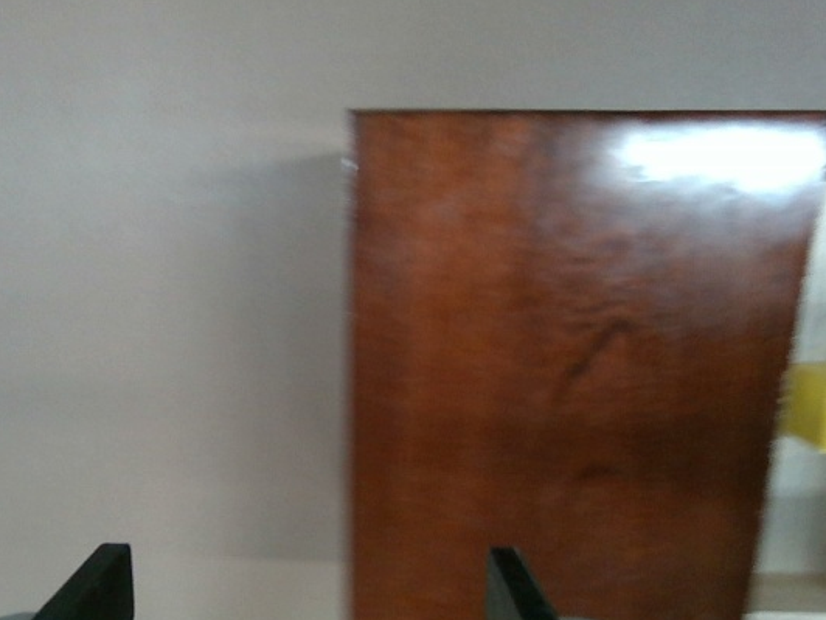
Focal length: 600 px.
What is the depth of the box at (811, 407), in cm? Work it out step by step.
Physical size ≈ 5.5 cm
Endpoints: (811, 364), (811, 443)
Apparent size = 443 - 364 = 79 px
Distance from the camera = focal length · physical size / apparent size = 600 · 5.5 / 79 = 41.8 cm
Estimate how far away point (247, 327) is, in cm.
57.3
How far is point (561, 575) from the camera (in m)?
0.376
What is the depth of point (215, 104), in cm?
53.1
